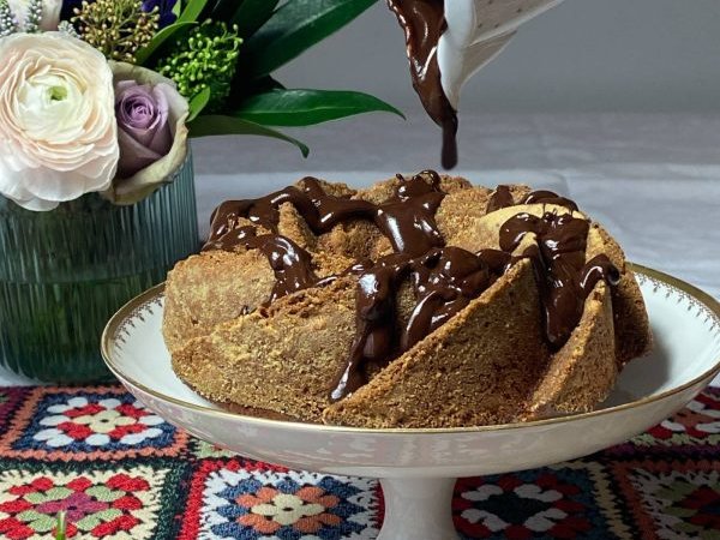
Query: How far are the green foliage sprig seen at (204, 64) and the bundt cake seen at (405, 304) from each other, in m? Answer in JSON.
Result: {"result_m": 0.300}
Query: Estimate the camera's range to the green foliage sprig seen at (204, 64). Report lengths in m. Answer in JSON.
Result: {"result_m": 1.067}
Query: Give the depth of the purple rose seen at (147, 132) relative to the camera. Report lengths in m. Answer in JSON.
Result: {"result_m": 1.034}
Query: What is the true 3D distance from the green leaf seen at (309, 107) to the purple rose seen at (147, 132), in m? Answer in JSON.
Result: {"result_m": 0.121}
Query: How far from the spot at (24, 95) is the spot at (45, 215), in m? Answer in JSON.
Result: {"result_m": 0.073}
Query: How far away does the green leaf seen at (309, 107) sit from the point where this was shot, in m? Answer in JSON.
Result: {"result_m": 1.116}
